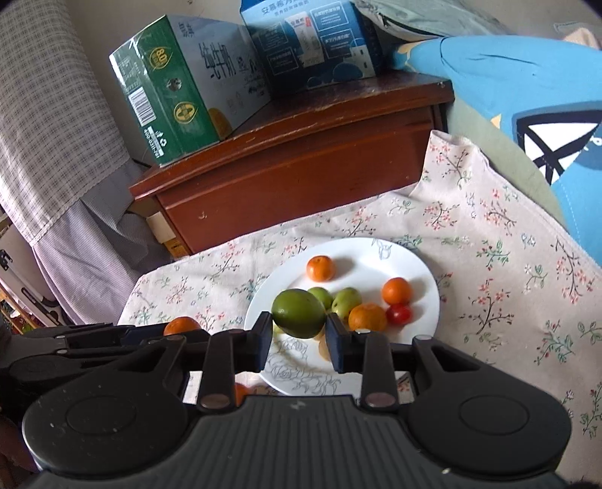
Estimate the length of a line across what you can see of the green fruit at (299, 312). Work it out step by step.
Physical size ≈ 2.6 cm
Endpoints: (295, 337), (304, 290)
Size in pixels = √((304 − 295)² + (337 − 290)²) = 48 px
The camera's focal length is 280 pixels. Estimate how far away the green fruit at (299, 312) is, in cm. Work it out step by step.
Depth = focal length × physical size / size in pixels = 280 × 2.6 / 48 = 15.2 cm
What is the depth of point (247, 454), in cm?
4.1
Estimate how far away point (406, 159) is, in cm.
36.3
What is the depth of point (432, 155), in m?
0.315
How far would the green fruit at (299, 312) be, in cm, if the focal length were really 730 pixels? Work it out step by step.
Depth = focal length × physical size / size in pixels = 730 × 2.6 / 48 = 39.5 cm
